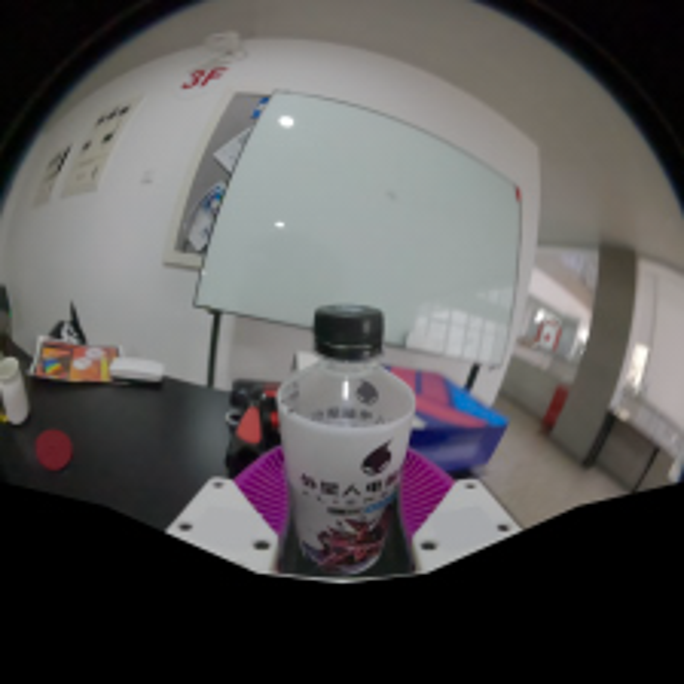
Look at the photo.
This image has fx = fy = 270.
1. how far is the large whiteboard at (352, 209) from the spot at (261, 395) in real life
65.7 cm
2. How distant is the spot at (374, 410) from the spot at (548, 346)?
484.6 cm
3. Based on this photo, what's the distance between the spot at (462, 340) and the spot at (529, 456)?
236.7 cm
